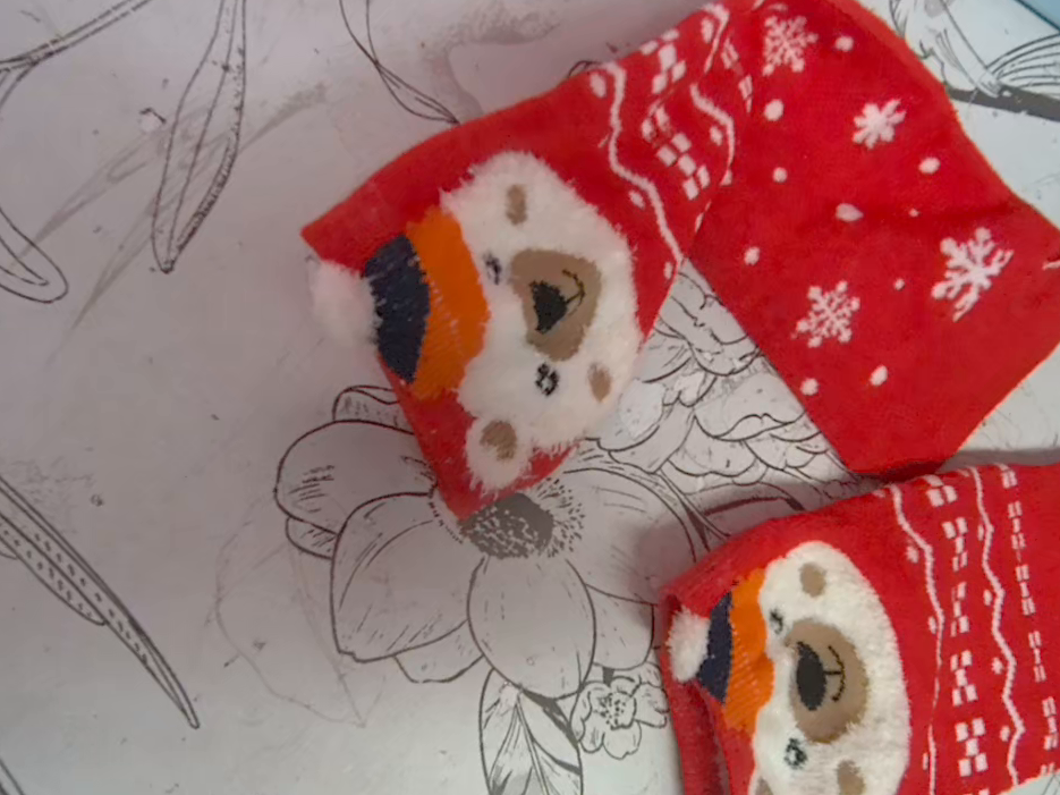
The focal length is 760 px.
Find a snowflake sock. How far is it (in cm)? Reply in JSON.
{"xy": [957, 635], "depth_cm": 19.9}
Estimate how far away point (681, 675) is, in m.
0.172
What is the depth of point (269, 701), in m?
0.158
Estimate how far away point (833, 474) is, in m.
0.203
